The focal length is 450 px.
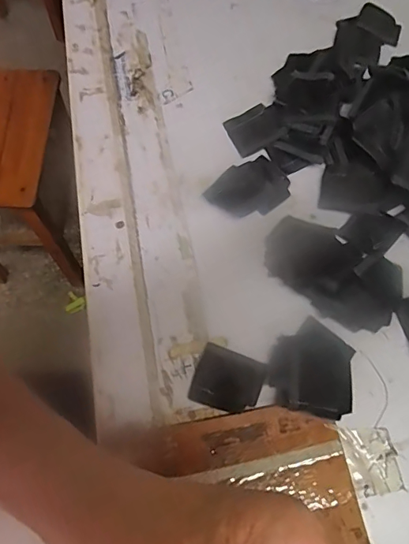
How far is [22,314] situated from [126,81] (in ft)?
2.86

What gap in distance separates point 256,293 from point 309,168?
14.4cm

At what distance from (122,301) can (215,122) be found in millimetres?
213

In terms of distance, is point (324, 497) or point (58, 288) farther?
point (58, 288)

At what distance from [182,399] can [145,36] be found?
0.41 meters

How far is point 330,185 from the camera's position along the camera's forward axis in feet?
1.43

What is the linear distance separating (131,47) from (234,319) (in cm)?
34.5

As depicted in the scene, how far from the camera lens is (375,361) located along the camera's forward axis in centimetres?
37.7

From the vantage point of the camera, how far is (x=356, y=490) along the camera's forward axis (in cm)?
33.4

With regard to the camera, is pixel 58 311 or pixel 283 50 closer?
pixel 283 50

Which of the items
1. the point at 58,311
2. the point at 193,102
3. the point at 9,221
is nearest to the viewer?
the point at 193,102

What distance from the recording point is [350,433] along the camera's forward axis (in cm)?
35.0

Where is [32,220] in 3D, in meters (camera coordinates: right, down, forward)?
(-0.333, -0.100, 0.858)

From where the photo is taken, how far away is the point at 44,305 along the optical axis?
1196 mm

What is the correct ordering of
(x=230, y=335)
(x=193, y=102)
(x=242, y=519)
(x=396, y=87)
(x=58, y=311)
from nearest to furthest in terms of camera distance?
(x=242, y=519) → (x=230, y=335) → (x=396, y=87) → (x=193, y=102) → (x=58, y=311)

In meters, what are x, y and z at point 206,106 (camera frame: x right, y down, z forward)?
(0.002, -0.178, 0.473)

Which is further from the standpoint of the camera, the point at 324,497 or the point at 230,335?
the point at 230,335

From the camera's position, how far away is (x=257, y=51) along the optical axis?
50.3 centimetres

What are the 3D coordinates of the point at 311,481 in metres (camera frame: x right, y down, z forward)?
(0.078, 0.153, 0.330)

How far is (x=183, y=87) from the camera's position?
0.49 m

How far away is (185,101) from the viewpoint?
48.2 centimetres

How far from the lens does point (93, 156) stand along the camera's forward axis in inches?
17.73

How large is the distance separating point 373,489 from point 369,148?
0.29 meters
